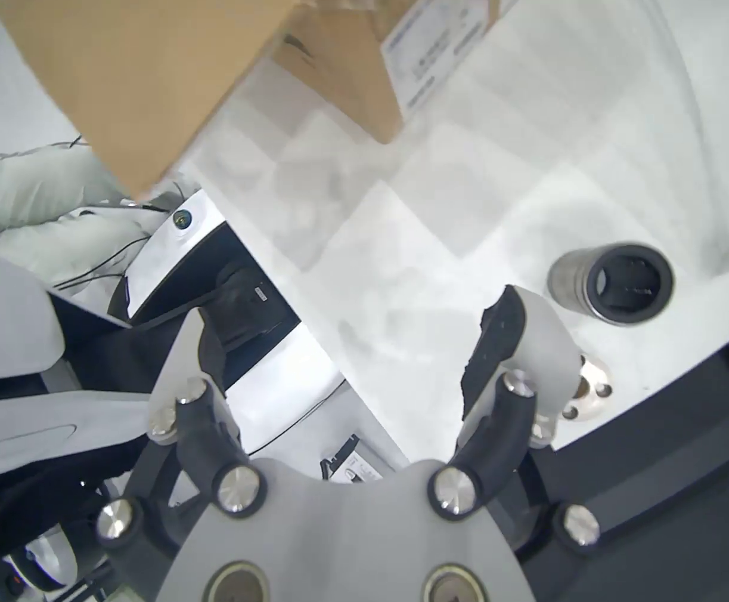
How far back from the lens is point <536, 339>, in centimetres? Close to 8 cm.
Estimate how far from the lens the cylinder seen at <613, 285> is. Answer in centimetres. 20 cm or so.
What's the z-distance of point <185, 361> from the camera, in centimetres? Depth: 9 cm.
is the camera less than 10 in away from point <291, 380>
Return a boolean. false
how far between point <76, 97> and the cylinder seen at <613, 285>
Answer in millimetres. I get 367 mm.
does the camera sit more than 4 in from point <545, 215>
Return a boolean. true
